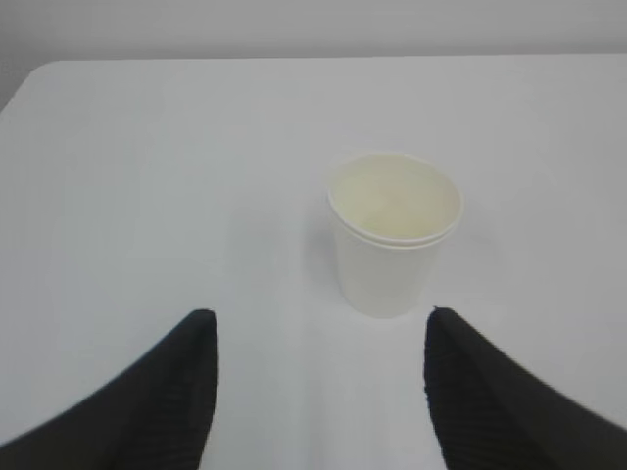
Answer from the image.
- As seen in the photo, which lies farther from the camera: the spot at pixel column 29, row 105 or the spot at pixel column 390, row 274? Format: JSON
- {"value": "spot at pixel column 29, row 105"}
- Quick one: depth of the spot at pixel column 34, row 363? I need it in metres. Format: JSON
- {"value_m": 0.283}
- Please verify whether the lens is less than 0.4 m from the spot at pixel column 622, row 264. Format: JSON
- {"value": true}
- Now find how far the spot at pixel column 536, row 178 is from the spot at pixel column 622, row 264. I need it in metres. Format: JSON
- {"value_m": 0.095}
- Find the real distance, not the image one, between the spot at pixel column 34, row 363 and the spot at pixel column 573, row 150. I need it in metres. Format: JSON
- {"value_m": 0.433}
